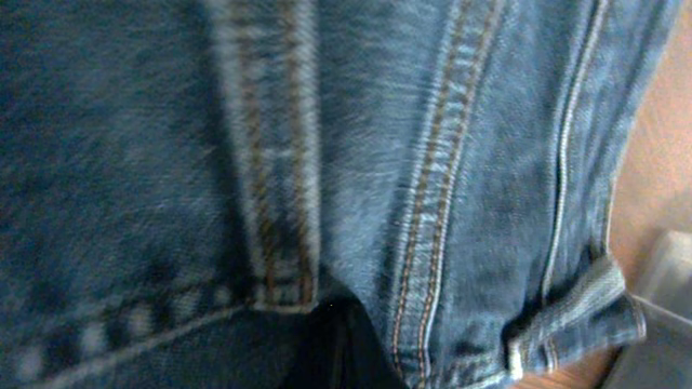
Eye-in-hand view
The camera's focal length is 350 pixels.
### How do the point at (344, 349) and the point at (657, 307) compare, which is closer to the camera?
the point at (344, 349)

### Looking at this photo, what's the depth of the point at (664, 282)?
26.9 cm

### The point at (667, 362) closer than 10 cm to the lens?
no

